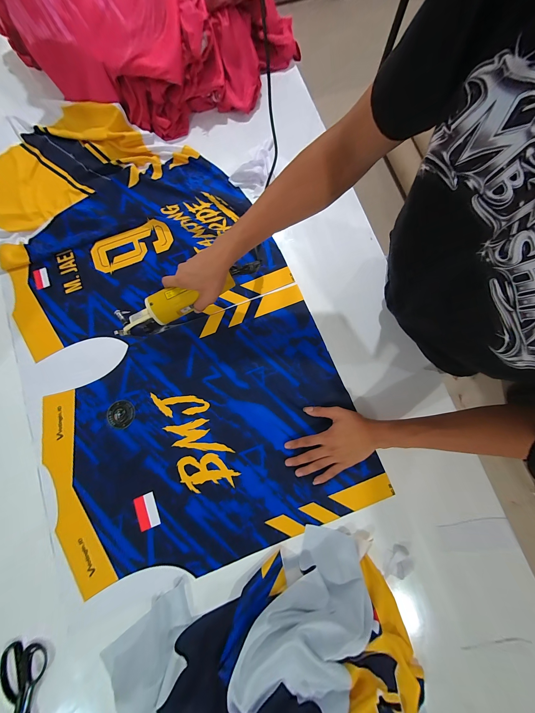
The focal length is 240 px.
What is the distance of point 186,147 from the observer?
61.7 cm

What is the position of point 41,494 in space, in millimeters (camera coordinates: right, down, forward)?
(-443, 271, 467)

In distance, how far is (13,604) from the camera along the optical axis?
432mm

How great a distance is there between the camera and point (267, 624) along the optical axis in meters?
0.39

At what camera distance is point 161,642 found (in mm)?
415

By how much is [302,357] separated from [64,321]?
55.1cm

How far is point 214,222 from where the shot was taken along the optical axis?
588 mm

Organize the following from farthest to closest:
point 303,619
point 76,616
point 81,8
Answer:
point 81,8
point 76,616
point 303,619

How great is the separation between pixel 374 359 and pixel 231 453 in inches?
14.04

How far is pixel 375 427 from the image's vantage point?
439 millimetres

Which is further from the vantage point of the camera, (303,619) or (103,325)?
(103,325)

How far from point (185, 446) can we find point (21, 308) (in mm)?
508

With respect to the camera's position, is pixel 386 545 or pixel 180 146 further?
pixel 180 146

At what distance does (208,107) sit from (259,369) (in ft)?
2.40

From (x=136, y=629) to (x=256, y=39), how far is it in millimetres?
1375

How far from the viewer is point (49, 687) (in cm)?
40.8

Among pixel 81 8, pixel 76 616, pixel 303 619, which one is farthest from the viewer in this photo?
pixel 81 8

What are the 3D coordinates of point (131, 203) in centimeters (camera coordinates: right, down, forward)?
(-33.7, -38.1, 59.1)

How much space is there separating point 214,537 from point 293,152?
1.12m

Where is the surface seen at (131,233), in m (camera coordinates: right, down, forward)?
(-0.332, -0.301, 0.580)

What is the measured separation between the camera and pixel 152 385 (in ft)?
1.68

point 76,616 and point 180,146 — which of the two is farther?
point 180,146

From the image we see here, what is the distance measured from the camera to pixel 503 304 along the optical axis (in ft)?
0.72
